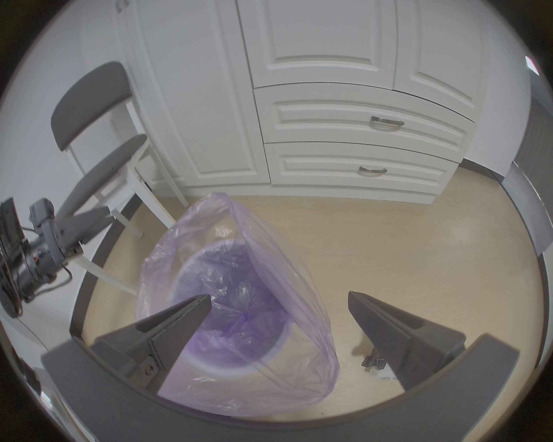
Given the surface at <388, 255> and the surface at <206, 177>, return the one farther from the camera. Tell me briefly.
Probably the surface at <206, 177>.
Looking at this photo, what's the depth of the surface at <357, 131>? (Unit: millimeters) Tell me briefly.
That's 386 mm.
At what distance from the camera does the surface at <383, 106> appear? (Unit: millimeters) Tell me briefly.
304 mm, roughly.
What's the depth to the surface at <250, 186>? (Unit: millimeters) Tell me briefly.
Somewhere near 674 mm.
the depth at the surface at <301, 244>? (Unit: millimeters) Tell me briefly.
About 527 mm.
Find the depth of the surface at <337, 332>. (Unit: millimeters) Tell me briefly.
It's roughly 336 mm from the lens.
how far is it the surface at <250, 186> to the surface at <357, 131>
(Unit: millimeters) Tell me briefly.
They're about 484 mm apart.
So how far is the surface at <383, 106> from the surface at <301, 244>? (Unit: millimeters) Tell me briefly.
Estimated: 514 mm.
